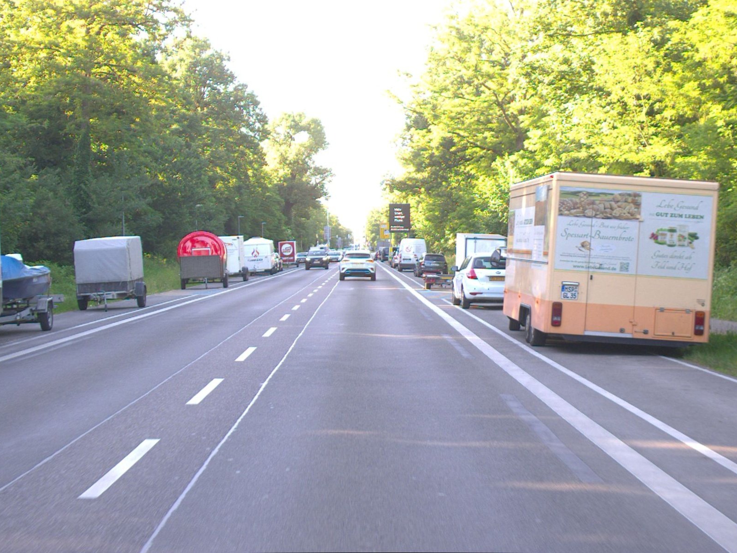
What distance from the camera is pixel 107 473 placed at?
1081cm

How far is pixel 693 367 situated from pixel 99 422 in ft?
32.0

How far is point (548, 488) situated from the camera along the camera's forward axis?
10.2 metres

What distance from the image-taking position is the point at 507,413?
1472cm

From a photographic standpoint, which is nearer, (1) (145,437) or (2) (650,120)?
(1) (145,437)

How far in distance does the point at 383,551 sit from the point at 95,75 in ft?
221

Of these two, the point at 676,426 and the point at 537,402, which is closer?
the point at 676,426

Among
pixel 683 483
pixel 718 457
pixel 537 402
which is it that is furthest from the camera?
pixel 537 402

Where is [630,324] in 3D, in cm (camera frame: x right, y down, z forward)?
(393, 71, 2364)

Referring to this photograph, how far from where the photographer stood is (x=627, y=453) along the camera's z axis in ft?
39.3

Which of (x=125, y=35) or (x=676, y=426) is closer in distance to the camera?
(x=676, y=426)

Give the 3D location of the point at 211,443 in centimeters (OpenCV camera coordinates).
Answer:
(-124, 130, 1241)

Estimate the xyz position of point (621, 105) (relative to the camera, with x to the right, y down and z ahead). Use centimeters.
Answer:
(963, -649, 6012)

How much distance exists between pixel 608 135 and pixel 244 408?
44.5 m

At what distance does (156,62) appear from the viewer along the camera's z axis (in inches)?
2935

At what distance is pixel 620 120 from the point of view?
61.5 meters

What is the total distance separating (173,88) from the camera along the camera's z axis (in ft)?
250

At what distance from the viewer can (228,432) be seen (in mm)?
13080

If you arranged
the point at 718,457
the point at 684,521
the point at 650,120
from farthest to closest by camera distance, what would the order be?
the point at 650,120 > the point at 718,457 > the point at 684,521

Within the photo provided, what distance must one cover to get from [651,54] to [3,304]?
35505 mm

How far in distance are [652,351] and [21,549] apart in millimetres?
17682

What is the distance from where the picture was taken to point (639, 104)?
6066cm

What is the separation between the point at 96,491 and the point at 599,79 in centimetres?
5247
